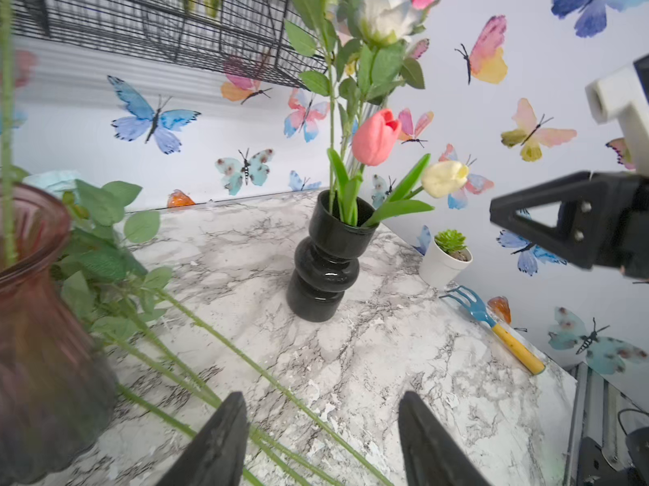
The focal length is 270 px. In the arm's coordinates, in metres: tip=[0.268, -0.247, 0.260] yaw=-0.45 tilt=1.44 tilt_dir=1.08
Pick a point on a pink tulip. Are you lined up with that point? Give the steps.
Pink tulip: at (375, 137)
Going straight down, the gripper lands: below the picture
Gap right in the picture ≈ 0.032 m
Gap up in the picture ≈ 0.177 m
Picture right, in the arm's axes = (cos(yaw), sin(yaw)) = (cos(-0.45), sin(-0.45)) = (0.900, -0.435)
Picture up, in the arm's axes = (-sin(yaw), cos(yaw)) = (0.435, 0.900)
Move = gap right × picture right + gap up × picture up = 0.032 × (0.900, -0.435) + 0.177 × (0.435, 0.900) = (0.106, 0.145) m
New position = tip + move = (0.268, -0.247) + (0.106, 0.145) = (0.374, -0.102) m
Distance to move = √(0.106² + 0.145²) = 0.180 m
Lined up (within 0.02 m)? 0.180 ≥ 0.02, so no
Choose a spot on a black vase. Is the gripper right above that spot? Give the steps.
Black vase: at (329, 250)
Going straight down, the gripper lands: below the picture
Gap right in the picture ≈ 0.046 m
Gap up in the picture ≈ 0.247 m
Picture right, in the arm's axes = (cos(yaw), sin(yaw)) = (cos(-0.45), sin(-0.45)) = (0.900, -0.435)
Picture up, in the arm's axes = (-sin(yaw), cos(yaw)) = (0.435, 0.900)
Move = gap right × picture right + gap up × picture up = 0.046 × (0.900, -0.435) + 0.247 × (0.435, 0.900) = (0.149, 0.202) m
New position = tip + move = (0.268, -0.247) + (0.149, 0.202) = (0.417, -0.045) m
Distance to move = √(0.149² + 0.202²) = 0.251 m
Lined up (within 0.02 m)? 0.251 ≥ 0.02, so no
